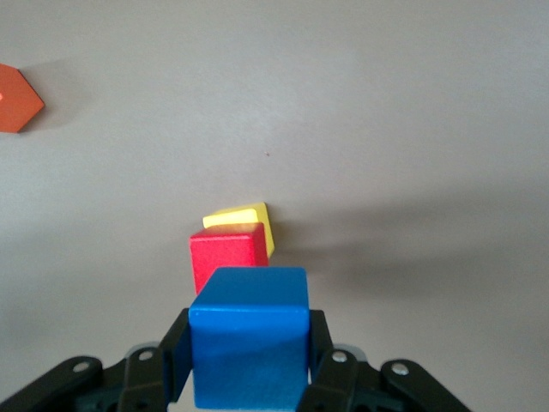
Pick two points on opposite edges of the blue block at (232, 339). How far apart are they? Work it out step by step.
Actual span ≈ 4.9 cm
Edges: (190, 339), (309, 339)
Apparent span = 309 − 190 = 119 px
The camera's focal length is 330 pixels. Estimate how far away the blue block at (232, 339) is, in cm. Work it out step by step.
Depth = focal length × actual span / apparent span = 330 × 4.9 / 119 = 13.6 cm
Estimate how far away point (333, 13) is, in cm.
30.0
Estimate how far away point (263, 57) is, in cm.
31.3
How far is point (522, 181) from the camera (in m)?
0.298
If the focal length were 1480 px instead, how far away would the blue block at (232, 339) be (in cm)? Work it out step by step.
Depth = focal length × actual span / apparent span = 1480 × 4.9 / 119 = 60.9 cm
